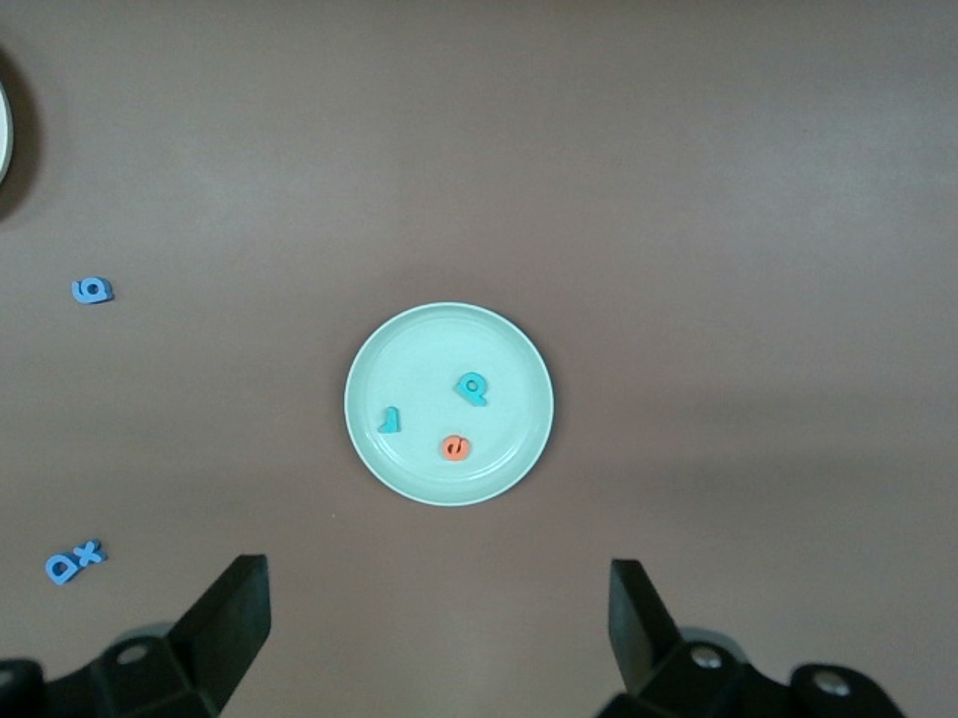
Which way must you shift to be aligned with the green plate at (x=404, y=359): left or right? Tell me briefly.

From what I can see, left.

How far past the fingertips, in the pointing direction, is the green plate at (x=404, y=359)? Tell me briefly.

404 mm or so.

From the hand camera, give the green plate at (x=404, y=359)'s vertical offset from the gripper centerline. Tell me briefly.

About 15 mm up.

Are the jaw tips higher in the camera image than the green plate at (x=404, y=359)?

No.

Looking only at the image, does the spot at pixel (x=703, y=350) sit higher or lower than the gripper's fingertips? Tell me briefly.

In the image, the spot at pixel (x=703, y=350) appears higher than the gripper's fingertips.

